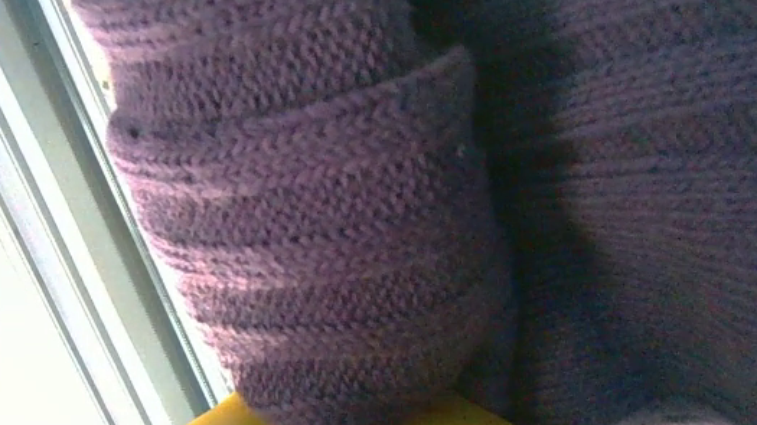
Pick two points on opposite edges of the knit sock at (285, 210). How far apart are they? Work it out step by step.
Physical span ≈ 3.8 cm
Endpoints: (151, 244), (483, 160)
Apparent span = √((483 - 151)² + (244 - 160)²) = 342 px
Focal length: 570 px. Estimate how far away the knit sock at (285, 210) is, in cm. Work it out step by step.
Distance = focal length · physical span / apparent span = 570 · 3.8 / 342 = 6.3 cm
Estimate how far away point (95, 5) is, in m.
0.053
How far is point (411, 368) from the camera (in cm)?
6.6
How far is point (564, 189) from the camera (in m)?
0.070
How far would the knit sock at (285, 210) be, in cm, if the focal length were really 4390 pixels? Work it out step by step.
Distance = focal length · physical span / apparent span = 4390 · 3.8 / 342 = 48.8 cm
